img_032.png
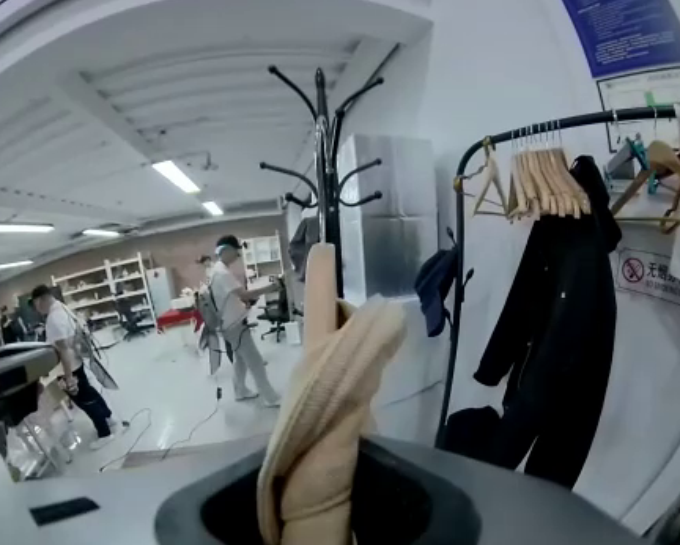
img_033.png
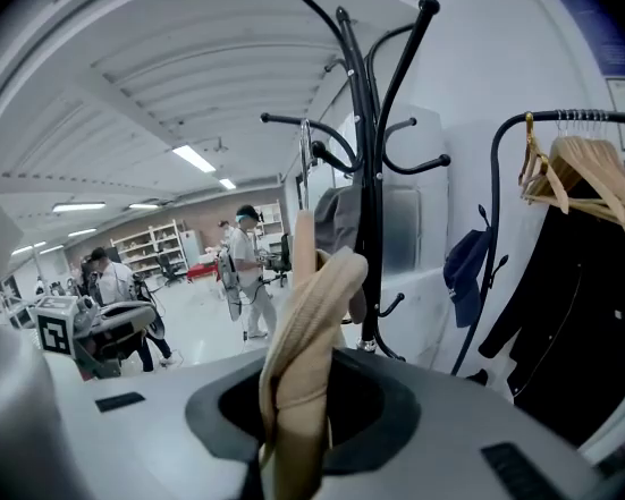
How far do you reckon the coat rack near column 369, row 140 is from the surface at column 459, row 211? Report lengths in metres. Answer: Approximately 0.7 m.
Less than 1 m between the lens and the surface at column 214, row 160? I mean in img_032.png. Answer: No
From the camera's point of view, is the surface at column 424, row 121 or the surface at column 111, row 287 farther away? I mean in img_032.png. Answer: The surface at column 111, row 287 is the more distant one.
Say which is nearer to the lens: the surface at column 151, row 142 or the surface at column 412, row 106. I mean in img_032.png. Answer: The nearer one is the surface at column 412, row 106.
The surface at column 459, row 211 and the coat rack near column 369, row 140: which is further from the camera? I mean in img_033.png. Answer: The surface at column 459, row 211 is the farther one.
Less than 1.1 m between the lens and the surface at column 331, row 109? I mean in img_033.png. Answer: No
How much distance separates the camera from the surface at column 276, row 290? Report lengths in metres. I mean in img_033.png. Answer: 3.4 m, roughly.
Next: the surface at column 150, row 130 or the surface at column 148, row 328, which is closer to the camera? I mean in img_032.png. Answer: The surface at column 150, row 130, I think.
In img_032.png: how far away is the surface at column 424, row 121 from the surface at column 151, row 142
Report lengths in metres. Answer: Looks like 2.6 m.
